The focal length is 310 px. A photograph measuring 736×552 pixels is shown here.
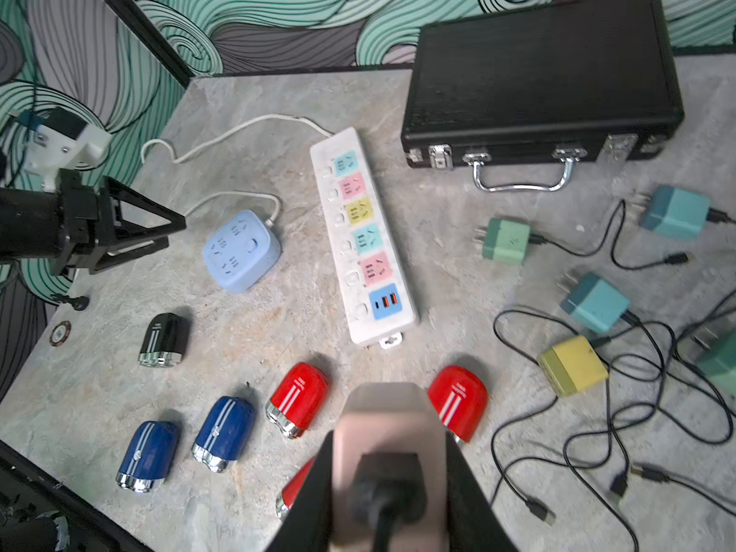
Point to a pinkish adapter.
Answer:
[386,411]

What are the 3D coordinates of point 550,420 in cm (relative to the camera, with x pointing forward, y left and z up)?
(29.6, -18.0, -13.2)

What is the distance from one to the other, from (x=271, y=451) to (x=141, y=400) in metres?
0.218

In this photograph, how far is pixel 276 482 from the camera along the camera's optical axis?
352mm

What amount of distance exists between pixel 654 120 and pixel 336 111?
44.1 cm

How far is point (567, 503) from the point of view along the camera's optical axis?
0.271 metres

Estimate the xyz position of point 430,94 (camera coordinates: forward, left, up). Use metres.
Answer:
(0.407, -0.084, 0.225)

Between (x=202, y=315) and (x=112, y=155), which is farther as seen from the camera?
(x=112, y=155)

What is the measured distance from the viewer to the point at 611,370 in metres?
0.296

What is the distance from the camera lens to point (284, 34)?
1.943 feet

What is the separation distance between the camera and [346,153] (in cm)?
45.8

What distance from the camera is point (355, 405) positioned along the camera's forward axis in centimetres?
8.1

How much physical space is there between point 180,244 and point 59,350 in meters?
0.245

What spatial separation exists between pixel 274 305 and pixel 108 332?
11.55 inches

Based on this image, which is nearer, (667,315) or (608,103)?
(667,315)

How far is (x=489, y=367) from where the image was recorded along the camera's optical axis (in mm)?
329

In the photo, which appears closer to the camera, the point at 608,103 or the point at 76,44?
the point at 608,103

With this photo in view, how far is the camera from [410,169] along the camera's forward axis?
0.452 meters
